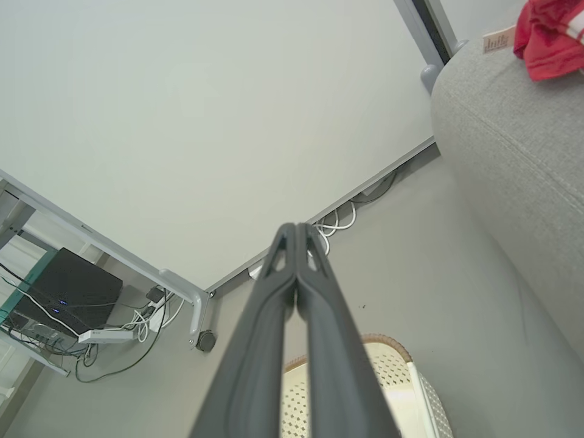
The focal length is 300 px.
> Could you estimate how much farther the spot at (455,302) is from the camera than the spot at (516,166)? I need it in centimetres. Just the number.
28.8
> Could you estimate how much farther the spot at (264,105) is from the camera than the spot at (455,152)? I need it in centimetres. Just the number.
31.6
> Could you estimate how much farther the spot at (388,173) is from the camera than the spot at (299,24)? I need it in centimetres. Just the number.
21.5
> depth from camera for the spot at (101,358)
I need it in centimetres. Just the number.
151.8
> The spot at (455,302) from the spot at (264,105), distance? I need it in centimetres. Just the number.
56.8
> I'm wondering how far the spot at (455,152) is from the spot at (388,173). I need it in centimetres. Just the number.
44.1
